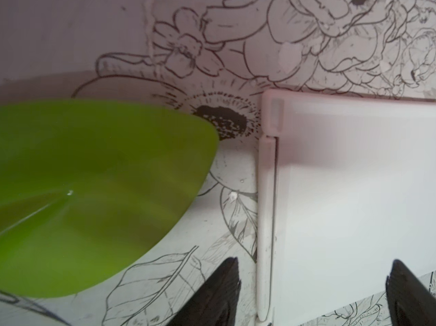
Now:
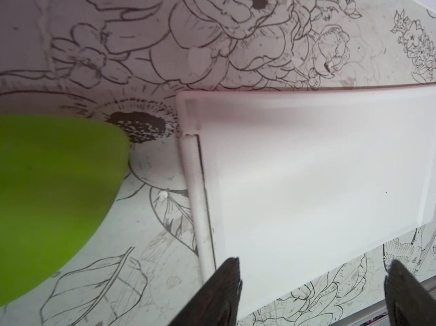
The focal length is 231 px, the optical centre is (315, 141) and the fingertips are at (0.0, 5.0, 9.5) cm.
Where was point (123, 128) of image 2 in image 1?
[210, 123]
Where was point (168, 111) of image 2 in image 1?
[251, 109]
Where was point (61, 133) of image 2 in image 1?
[155, 124]
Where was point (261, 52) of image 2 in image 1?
[351, 53]
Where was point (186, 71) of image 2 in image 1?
[276, 67]
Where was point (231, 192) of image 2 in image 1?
[298, 200]
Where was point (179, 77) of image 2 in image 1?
[268, 74]
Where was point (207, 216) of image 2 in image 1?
[272, 224]
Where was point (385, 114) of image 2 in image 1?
out of view
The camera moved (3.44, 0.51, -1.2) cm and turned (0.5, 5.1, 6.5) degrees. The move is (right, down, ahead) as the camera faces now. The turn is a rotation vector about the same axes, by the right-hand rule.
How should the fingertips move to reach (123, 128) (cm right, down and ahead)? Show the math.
Same point in image 1: (210, 123)
Lens distortion: small
With the camera's turn undone = (210, 123) rotated by (-0.5, -5.1, -6.5) degrees = (183, 138)
Parallax in x = 183 - 123 = 60 px
Pixels from centre = 183 - 315 = -132 px
Depth = (focal length * move right - pixels from centre * move ahead) / parallax = (231 * 3.44 - (-132) * (-1.2)) / 60 = (794.64 - 158.4) / 60 = 636.24 / 60 = 10.6 cm
Right of the camera = (x - centre x) * depth / focal length = (123 - 315) * 10.6 / 231 = -8.8 cm
Down from the camera = (y - centre y) * depth / focal length = (128 - 141) * 10.6 / 231 = -0.6 cm
Offset = (right, down, depth) - fingertips = (-8.8, -0.6, 10.6) - (0.0, 5.0, 9.5) = (-8.8, -5.6, 1.1) cm
If I closed now, would that point be between the fingertips? no
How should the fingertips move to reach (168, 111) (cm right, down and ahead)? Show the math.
Same point in image 1: (251, 109)
Lens distortion: small
With the camera's turn undone = (251, 109) rotated by (-0.5, -5.1, -6.5) degrees = (225, 119)
Parallax in x = 225 - 168 = 57 px
Pixels from centre = 225 - 315 = -90 px
Depth = (focal length * move right - pixels from centre * move ahead) / parallax = (231 * 3.44 - (-90) * (-1.2)) / 57 = (794.64 - 108) / 57 = 686.64 / 57 = 12.0 cm
Right of the camera = (x - centre x) * depth / focal length = (168 - 315) * 12.0 / 231 = -7.6 cm
Down from the camera = (y - centre y) * depth / focal length = (111 - 141) * 12.0 / 231 = -1.6 cm
Offset = (right, down, depth) - fingertips = (-7.6, -1.6, 12.0) - (0.0, 5.0, 9.5) = (-7.6, -6.6, 2.5) cm
If I closed now, would that point be between the fingertips? no
